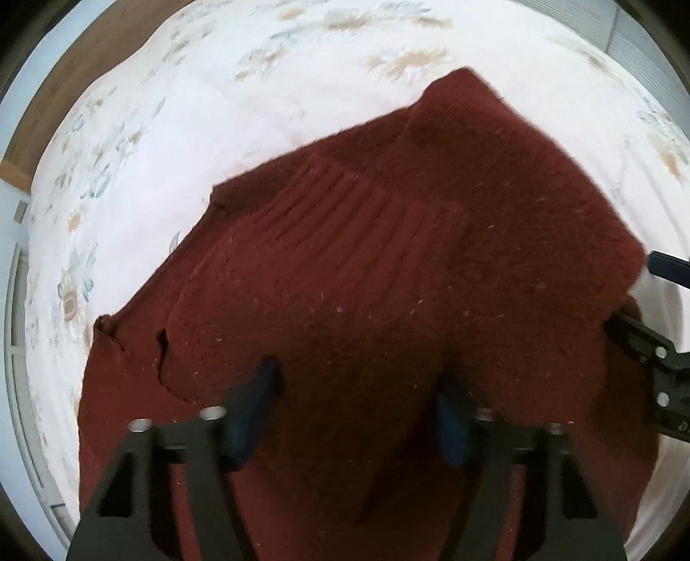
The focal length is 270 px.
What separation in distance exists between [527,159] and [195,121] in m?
0.346

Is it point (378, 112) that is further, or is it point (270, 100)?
point (270, 100)

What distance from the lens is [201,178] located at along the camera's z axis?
0.205 meters

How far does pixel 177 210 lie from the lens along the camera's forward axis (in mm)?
204

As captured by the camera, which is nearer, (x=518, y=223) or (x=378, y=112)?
(x=518, y=223)

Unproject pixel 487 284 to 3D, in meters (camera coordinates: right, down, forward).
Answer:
(0.064, -0.002, 0.109)

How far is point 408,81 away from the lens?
17.6 cm

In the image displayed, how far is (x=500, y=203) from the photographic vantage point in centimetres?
12.0

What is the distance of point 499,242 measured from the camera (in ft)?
0.378

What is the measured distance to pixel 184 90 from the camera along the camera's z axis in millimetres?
287

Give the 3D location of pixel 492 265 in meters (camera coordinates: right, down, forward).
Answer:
(0.069, -0.012, 0.112)

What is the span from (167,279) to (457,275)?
0.200 m

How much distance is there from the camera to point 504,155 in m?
0.121

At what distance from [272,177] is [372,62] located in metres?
0.170

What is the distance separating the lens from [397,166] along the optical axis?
138 mm

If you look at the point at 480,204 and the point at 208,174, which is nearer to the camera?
the point at 480,204

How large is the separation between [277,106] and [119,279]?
0.247 metres
